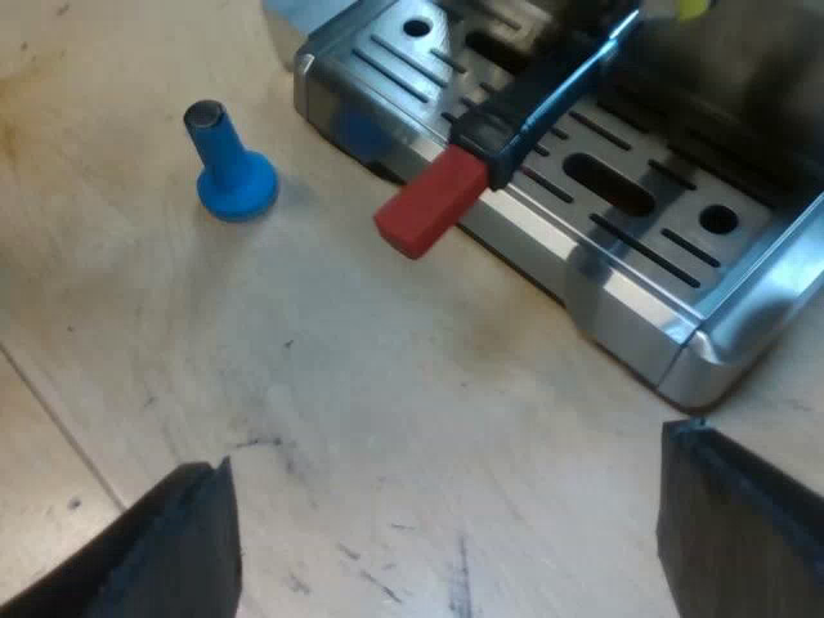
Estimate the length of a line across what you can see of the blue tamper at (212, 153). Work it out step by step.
Real size ≈ 7.3 cm
Edges: (184, 120), (261, 213)
Apparent size = sqrt((261 - 184)^2 + (213 - 120)^2) = 121 px
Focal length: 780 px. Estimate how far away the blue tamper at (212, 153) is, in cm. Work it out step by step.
Depth = focal length * real size / apparent size = 780 * 7.3 / 121 = 47.1 cm
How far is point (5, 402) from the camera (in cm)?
45.4
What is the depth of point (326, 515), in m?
0.402
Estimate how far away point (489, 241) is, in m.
0.441
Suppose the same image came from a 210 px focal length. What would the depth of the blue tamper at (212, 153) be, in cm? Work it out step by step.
Depth = focal length * real size / apparent size = 210 * 7.3 / 121 = 12.7 cm
